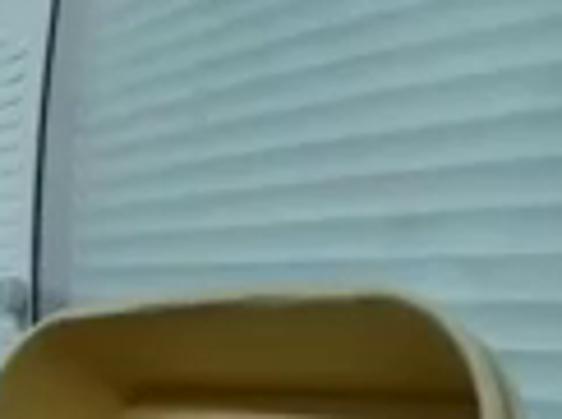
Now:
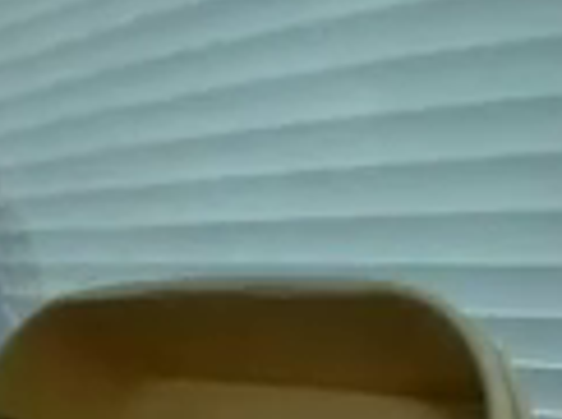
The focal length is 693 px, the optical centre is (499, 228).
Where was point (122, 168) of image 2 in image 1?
hidden
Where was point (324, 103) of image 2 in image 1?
hidden
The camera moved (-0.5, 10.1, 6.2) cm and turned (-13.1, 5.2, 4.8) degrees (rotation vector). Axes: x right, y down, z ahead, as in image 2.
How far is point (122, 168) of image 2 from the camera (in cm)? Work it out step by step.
Same point in image 1: hidden, so can't triangulate
Depth by eye ≈ 35.6 cm
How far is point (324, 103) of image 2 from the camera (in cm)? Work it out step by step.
Same point in image 1: hidden, so can't triangulate
Depth by eye ≈ 29.9 cm
